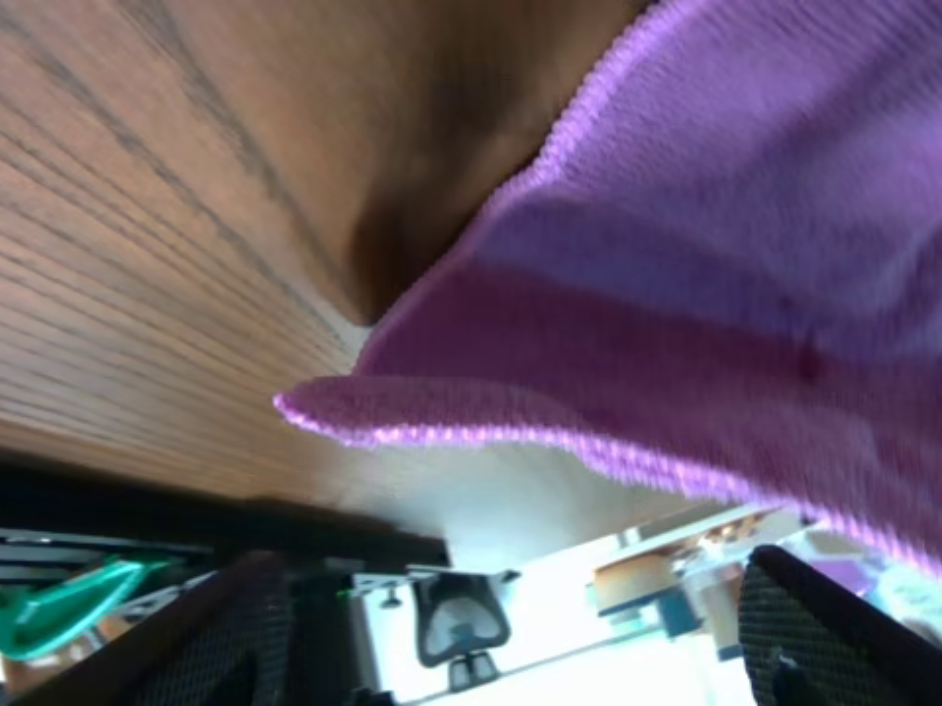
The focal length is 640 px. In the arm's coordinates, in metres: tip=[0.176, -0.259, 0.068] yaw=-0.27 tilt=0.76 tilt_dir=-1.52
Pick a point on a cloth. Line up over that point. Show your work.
Cloth: pixel (674, 320)
Going straight down, the gripper lands at: (383, 171)
Offset right in the picture ≈ 0.069 m
Offset up in the picture ≈ -0.062 m
Picture right, in the arm's axes = (cos(yaw), sin(yaw)) = (cos(-0.27), sin(-0.27)) = (0.964, -0.267)
Picture up, in the arm's axes = (-sin(yaw), cos(yaw)) = (0.267, 0.964)
Move = offset right · picture right + offset up · picture up = 0.069 · (0.964, -0.267) + (-0.062) · (0.267, 0.964) = (0.050, -0.078) m
Goal = tip + move = (0.176, -0.259) + (0.050, -0.078) = (0.226, -0.337) m
Distance to move = √(0.050² + (-0.078)²) = 0.093 m
Lined up to begin with (within 0.02 m)? 0.093 ≥ 0.02, so no
